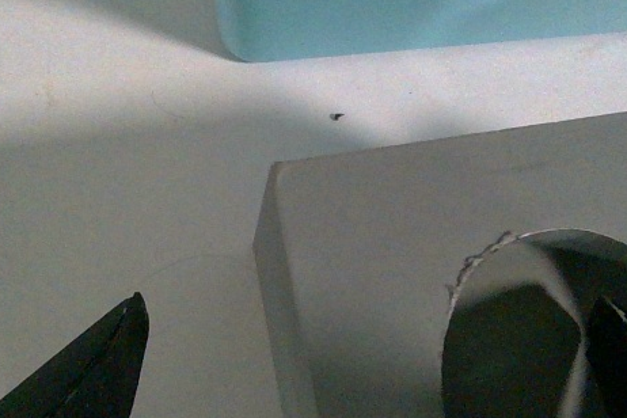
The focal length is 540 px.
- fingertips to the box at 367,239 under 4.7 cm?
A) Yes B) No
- A)
